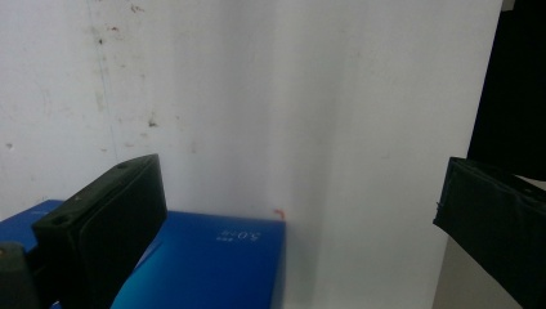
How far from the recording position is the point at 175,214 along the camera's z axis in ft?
0.858

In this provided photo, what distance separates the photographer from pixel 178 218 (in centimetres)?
25.5

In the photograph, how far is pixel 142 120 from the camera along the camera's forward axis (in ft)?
0.793

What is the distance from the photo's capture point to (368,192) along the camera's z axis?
0.773 feet

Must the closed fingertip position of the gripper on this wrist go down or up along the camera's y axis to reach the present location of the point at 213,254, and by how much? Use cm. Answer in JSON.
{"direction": "down", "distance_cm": 6.7}

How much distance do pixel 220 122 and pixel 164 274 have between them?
121 mm

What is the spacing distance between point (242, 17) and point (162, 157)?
13.6 centimetres

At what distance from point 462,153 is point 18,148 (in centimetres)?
39.7

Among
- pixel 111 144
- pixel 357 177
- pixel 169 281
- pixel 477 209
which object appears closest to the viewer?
pixel 477 209

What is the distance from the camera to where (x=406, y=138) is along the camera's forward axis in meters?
0.218

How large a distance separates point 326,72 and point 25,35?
0.822 feet

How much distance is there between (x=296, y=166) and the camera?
23.7 centimetres

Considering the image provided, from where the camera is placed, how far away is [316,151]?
230 mm

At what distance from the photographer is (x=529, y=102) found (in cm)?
30.2

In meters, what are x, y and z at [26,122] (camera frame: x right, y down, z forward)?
(-0.229, -0.030, 0.258)

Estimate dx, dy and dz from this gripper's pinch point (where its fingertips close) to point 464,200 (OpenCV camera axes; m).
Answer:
(0.045, 0.006, -0.034)

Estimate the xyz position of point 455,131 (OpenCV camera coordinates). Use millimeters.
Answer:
(139, -17, 212)

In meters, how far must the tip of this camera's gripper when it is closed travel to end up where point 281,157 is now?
0.122

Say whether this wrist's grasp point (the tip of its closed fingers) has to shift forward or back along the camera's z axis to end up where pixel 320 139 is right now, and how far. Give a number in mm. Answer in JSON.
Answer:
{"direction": "forward", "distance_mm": 113}

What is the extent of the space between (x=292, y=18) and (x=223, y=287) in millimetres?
191

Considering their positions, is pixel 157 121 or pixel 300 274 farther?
pixel 300 274

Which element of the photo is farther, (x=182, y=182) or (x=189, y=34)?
(x=182, y=182)

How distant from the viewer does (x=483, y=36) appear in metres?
0.190

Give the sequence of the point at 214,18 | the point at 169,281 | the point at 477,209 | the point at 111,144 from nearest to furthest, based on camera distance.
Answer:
the point at 477,209
the point at 169,281
the point at 214,18
the point at 111,144

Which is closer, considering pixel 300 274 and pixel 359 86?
pixel 359 86

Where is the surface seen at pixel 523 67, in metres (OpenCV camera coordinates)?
(0.272, -0.095, 0.301)
